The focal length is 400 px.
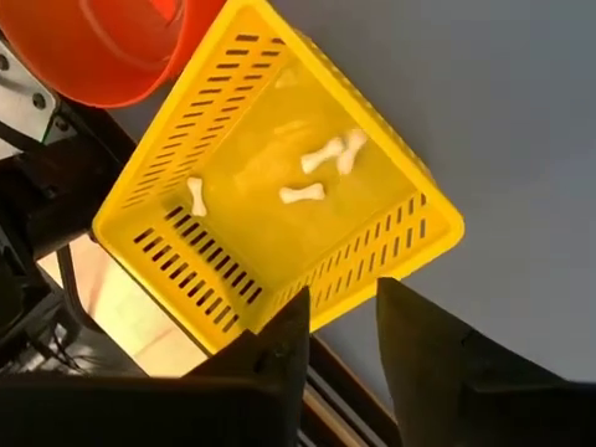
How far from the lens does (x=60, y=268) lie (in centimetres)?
30.4

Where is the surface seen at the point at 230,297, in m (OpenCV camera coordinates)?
(-0.040, 0.044, 0.236)

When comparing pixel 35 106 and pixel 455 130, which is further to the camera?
pixel 35 106

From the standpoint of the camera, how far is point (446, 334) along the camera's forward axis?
72 mm

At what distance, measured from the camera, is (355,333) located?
0.252 meters

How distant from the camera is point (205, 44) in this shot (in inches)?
5.52

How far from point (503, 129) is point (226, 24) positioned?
12.1cm

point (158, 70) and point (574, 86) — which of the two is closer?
point (574, 86)

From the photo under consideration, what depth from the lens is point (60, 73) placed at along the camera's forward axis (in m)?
0.199

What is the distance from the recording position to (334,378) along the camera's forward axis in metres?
0.266

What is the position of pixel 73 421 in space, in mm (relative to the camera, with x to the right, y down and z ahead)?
(-20, 17, 35)

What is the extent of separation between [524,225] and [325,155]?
0.098 metres

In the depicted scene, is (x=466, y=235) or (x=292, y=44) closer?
(x=292, y=44)

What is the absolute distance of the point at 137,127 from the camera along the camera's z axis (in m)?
0.243

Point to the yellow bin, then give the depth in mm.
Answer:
[266,198], 226 mm

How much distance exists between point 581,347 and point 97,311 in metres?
0.357

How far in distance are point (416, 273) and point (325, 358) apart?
0.091m

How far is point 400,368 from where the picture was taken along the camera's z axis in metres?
0.085
